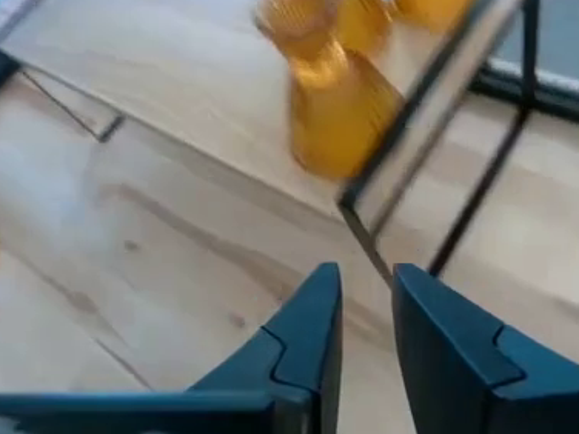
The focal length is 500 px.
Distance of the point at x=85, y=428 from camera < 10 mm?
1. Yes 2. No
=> 2
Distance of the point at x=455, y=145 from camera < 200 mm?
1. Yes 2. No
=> 2
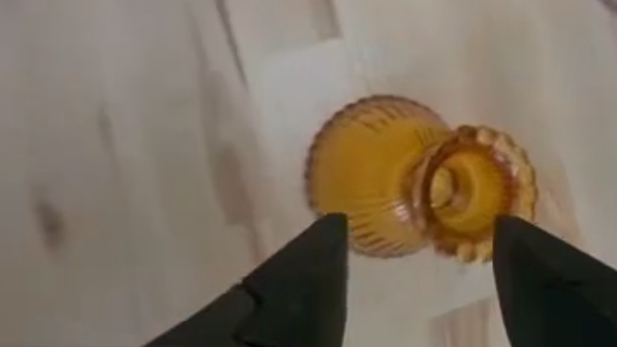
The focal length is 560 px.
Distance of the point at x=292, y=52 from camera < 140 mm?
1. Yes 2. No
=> 2
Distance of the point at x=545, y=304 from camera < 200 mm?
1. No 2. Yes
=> 2
